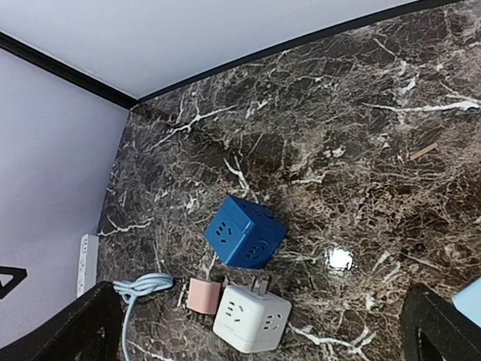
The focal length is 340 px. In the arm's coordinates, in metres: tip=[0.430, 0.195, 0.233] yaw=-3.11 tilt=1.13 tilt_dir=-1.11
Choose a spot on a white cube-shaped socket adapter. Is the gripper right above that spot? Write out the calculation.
White cube-shaped socket adapter: at (252, 317)
Spot straight below the gripper: (435, 294)
Offset right in the image: about -0.160 m
Offset up in the image: about -0.008 m
Image right, in the arm's axes = (cos(yaw), sin(yaw)) = (cos(-3.11), sin(-3.11)) = (-1.000, -0.032)
Image up, in the arm's axes = (-sin(yaw), cos(yaw)) = (0.032, -1.000)
Move = offset right * image right + offset up * image up = -0.160 * (-1.000, -0.032) + (-0.008) * (0.032, -1.000) = (0.160, 0.013) m
Target = tip + move = (0.430, 0.195) + (0.160, 0.013) = (0.590, 0.208) m
Length of the move = sqrt(0.160^2 + 0.013^2) = 0.161 m
Lined up (within 0.02 m)? 0.161 >= 0.02, so no
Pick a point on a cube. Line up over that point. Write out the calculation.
Cube: at (243, 233)
Spot straight below the gripper: (435, 294)
Offset right in the image: about -0.169 m
Offset up in the image: about 0.078 m
Image right, in the arm's axes = (cos(yaw), sin(yaw)) = (cos(-3.11), sin(-3.11)) = (-1.000, -0.032)
Image up, in the arm's axes = (-sin(yaw), cos(yaw)) = (0.032, -1.000)
Move = offset right * image right + offset up * image up = -0.169 * (-1.000, -0.032) + 0.078 * (0.032, -1.000) = (0.171, -0.073) m
Target = tip + move = (0.430, 0.195) + (0.171, -0.073) = (0.601, 0.122) m
Length of the move = sqrt(0.171^2 + (-0.073)^2) = 0.186 m
Lined up before moving (within 0.02 m)? 0.186 >= 0.02, so no
